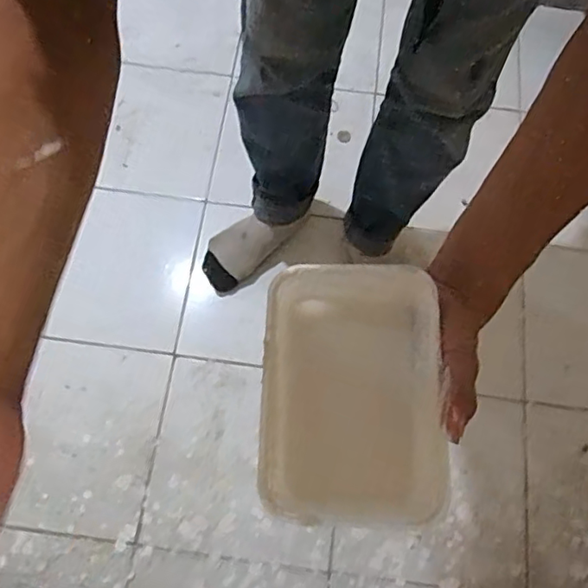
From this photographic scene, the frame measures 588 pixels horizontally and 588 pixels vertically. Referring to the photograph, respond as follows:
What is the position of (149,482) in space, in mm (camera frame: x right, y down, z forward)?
(-222, 288, 882)

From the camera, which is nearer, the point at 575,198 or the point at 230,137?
the point at 575,198

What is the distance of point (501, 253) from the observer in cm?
39.8

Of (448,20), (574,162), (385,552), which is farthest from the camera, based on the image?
(385,552)

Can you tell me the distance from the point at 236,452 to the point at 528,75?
89.6 centimetres

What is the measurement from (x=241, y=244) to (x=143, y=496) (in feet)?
1.420

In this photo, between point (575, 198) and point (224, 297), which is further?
point (224, 297)

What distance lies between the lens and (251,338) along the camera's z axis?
0.966 m

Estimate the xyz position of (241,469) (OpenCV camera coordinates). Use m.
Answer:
(-0.082, 0.275, 0.906)

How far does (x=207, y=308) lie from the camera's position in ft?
3.256

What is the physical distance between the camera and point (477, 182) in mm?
1183

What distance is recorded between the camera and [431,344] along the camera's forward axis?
0.378 meters

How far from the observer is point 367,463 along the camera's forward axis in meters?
0.373

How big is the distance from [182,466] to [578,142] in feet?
2.392

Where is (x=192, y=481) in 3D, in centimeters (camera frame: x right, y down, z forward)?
(-15.7, 28.8, 88.7)

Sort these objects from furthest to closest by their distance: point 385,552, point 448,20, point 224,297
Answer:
point 224,297, point 385,552, point 448,20

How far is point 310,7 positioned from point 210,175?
498mm

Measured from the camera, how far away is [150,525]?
2.828ft

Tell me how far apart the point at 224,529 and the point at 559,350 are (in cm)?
62.6

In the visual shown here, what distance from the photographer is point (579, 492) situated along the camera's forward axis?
2.900 feet

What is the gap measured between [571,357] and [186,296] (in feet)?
2.183

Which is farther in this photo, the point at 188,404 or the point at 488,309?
the point at 188,404

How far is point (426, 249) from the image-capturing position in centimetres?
98.1
